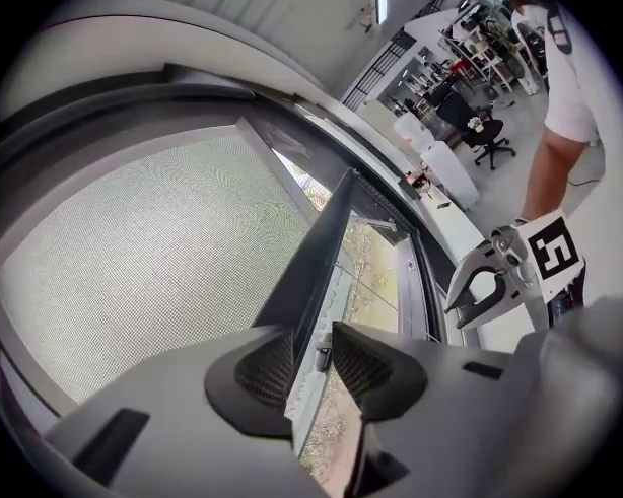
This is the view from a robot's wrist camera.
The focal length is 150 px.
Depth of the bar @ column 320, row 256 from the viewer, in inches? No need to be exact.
5 in.
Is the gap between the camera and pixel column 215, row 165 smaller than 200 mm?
No
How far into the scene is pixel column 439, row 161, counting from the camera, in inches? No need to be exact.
Depth: 51 in.
